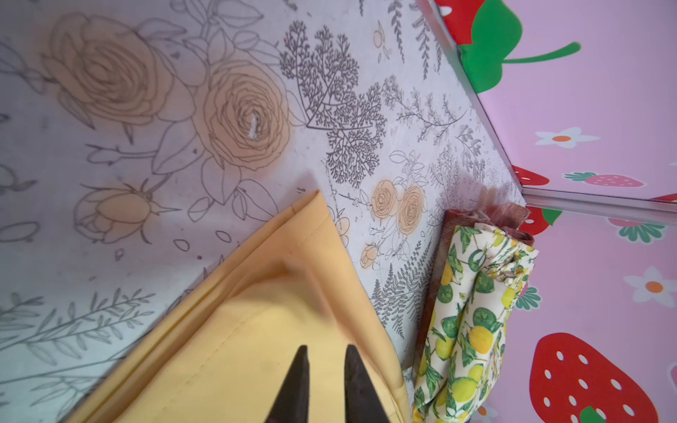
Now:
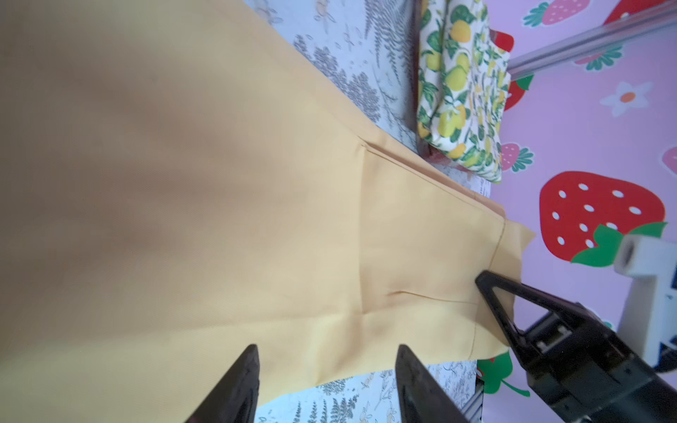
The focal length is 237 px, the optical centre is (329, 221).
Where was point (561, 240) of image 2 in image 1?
[547, 402]
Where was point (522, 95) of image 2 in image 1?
[546, 227]
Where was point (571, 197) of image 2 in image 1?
[568, 364]
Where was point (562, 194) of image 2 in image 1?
[559, 355]
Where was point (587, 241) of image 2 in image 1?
[572, 416]
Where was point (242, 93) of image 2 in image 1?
out of view
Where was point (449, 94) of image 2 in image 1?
[452, 404]
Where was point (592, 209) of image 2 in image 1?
[586, 387]
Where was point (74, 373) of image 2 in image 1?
out of view
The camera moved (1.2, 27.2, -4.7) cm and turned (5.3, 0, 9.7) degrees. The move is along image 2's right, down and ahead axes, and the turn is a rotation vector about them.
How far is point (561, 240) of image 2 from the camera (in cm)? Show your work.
Same point in image 1: (547, 402)
Lens distortion: small, but non-square pixels can throw off triangulation
Estimated depth ≈ 50.3 cm
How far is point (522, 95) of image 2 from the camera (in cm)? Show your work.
Same point in image 1: (546, 227)
Lens distortion: small, but non-square pixels can throw off triangulation
Estimated depth ≈ 58.3 cm
